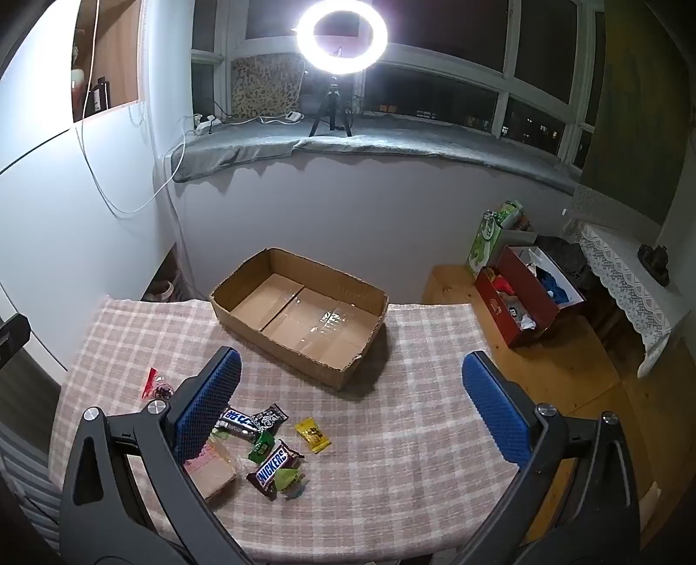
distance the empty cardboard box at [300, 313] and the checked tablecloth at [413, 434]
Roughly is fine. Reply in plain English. The segment joining the empty cardboard box at [300, 313] and the checked tablecloth at [413, 434] has a length of 11 inches.
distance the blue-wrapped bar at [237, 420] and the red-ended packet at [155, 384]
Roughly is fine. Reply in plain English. From the blue-wrapped bar at [237, 420] to the red-ended packet at [155, 384] it is 6 inches.
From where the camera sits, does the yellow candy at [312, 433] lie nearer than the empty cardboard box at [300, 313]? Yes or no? yes
